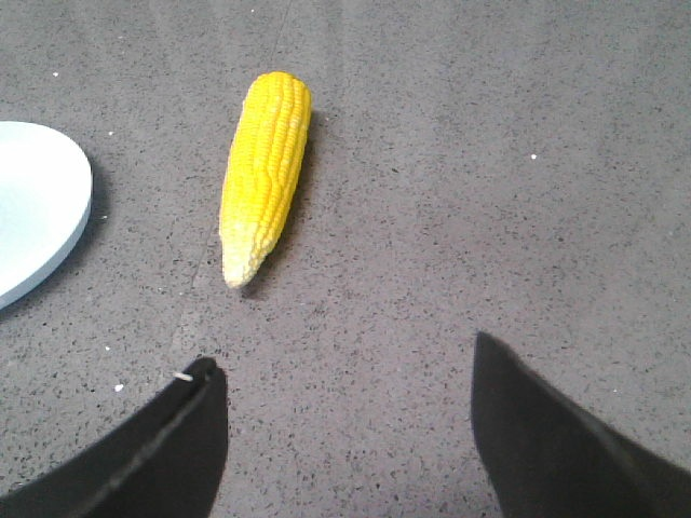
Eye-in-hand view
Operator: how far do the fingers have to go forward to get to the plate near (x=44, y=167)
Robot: Only counting the approach direction, the plate near (x=44, y=167) is forward of the fingertip plane by 29.3 centimeters.
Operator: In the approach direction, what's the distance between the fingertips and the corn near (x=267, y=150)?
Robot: Along the tool axis, the corn near (x=267, y=150) sits beyond the tool tip by 25.5 centimeters.
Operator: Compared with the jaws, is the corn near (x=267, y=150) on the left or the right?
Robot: For alignment with the corn near (x=267, y=150), the direction of travel is left.
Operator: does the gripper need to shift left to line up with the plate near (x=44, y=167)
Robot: yes
